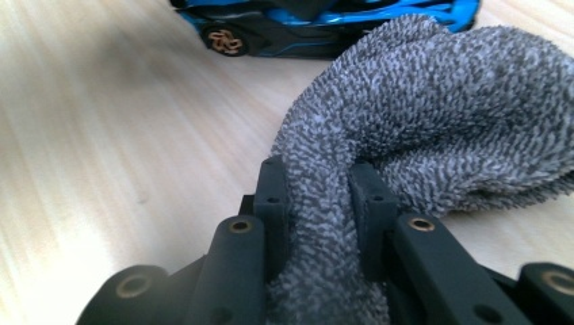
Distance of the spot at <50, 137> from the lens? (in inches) 6.3 in.
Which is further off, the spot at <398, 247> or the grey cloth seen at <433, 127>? The grey cloth seen at <433, 127>.
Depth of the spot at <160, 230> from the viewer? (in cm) 13.0 cm.
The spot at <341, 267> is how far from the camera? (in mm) 73 mm.
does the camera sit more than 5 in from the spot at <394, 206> No.
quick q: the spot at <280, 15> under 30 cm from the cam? Yes.
